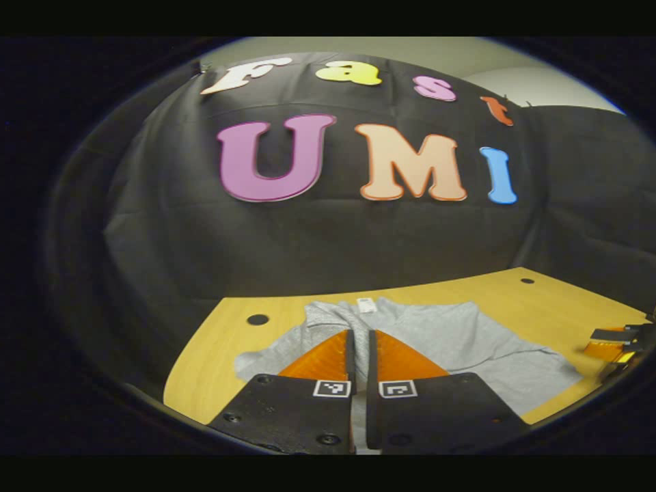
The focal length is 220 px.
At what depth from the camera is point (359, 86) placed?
606 millimetres

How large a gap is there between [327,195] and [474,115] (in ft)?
2.433

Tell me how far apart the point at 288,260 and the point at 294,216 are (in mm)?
155

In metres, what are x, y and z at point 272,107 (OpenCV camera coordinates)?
(-0.207, -0.514, 0.572)

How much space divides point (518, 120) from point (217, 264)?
1.461m

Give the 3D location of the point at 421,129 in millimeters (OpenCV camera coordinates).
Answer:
(316, -487, 631)

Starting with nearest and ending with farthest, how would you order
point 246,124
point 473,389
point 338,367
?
point 473,389 < point 338,367 < point 246,124

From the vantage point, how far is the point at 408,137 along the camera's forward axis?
2.093ft

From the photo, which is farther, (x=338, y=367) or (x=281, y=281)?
(x=281, y=281)

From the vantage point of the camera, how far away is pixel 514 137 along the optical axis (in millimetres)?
588

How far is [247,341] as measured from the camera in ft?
1.499

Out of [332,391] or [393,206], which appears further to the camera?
[393,206]

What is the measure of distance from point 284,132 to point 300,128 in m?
0.052

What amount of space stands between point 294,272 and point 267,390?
643mm

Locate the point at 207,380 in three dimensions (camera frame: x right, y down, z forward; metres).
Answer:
(-0.248, 0.281, 0.292)

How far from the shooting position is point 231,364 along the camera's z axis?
1.176ft

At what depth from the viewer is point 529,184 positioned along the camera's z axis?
0.603 m

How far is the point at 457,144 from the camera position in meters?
0.626

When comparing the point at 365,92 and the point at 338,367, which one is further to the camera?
the point at 365,92

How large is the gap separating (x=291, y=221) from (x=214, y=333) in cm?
43.8

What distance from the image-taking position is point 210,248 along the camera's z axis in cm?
62.0

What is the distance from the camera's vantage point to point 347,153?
25.08 inches

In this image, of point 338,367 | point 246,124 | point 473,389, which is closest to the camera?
point 473,389
